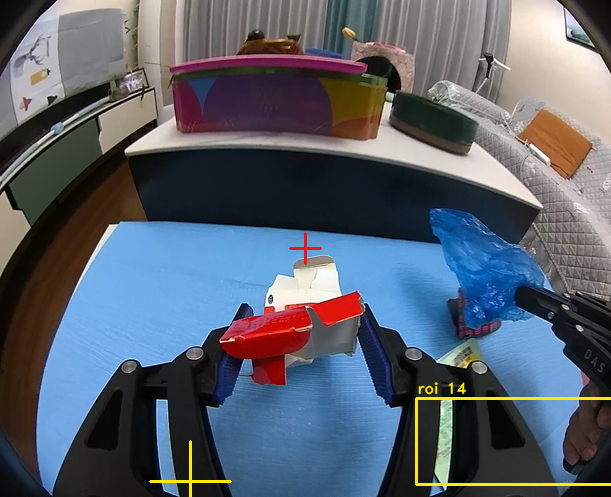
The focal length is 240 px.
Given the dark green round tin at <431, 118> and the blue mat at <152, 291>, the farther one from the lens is the dark green round tin.
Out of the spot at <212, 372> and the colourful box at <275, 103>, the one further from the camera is the colourful box at <275, 103>.
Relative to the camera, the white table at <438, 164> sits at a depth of 22.1 cm.
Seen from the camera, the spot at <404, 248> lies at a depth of 26.4 cm.
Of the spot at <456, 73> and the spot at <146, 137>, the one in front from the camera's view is the spot at <146, 137>.
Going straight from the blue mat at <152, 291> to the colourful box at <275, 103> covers 22.3 cm.
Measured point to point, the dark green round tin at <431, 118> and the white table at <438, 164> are 8.5 cm apart.
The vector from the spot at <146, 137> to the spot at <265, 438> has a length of 34.4 cm.
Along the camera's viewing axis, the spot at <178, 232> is 25.1 cm out.
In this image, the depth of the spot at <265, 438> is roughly 12.3 cm.
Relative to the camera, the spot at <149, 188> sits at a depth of 23.4 cm.
